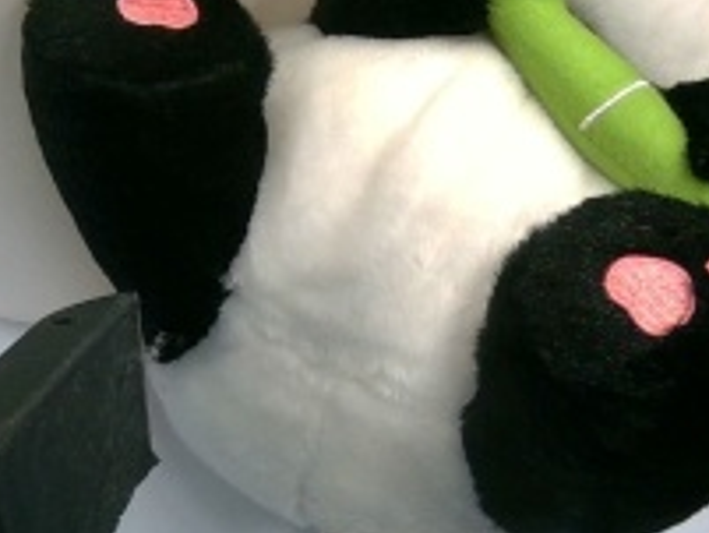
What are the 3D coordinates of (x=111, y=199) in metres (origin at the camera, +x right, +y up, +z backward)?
(-0.045, 0.012, -0.143)

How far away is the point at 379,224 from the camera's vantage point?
0.471 ft

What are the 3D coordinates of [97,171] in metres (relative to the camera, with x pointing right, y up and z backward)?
(-0.047, 0.017, -0.140)

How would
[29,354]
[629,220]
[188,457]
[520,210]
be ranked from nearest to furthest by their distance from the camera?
1. [29,354]
2. [629,220]
3. [520,210]
4. [188,457]

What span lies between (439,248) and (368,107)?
0.112ft

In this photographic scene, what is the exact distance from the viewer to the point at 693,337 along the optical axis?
96 millimetres

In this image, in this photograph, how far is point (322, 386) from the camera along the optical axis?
149mm

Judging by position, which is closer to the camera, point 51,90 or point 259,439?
point 51,90

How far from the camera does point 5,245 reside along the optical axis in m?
0.185

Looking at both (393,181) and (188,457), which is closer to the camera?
(393,181)

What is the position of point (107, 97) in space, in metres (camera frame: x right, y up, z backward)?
(-0.042, 0.029, -0.132)

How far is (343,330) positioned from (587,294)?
0.049m

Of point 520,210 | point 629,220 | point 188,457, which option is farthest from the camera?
point 188,457

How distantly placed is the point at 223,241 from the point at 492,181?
0.053m

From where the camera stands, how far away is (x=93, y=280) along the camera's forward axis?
0.199 m

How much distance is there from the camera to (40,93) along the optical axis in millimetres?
137

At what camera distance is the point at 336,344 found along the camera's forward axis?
0.479 ft

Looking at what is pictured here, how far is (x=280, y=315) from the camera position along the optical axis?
0.149 m

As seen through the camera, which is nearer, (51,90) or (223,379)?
(51,90)

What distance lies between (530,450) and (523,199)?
49mm

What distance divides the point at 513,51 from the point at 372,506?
98 mm

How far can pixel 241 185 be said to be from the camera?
0.490 feet

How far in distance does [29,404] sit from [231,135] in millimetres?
82
